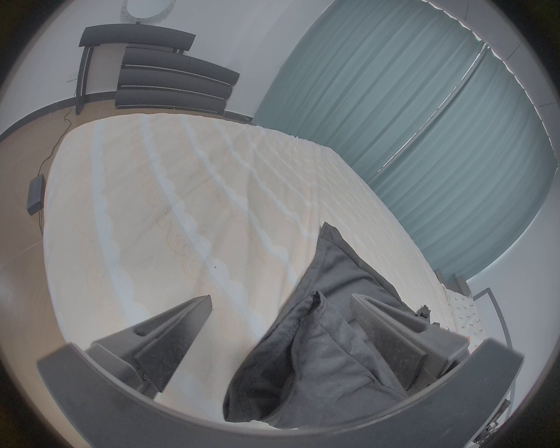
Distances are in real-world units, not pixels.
The distance separating pixel (180,101) and pixel (321,94) is roughly 146 centimetres.
Of pixel (403,125) and pixel (315,361), the shallower in depth is pixel (315,361).
The real-world distance between pixel (315,361) and pixel (175,301) is approximately 14 centimetres.
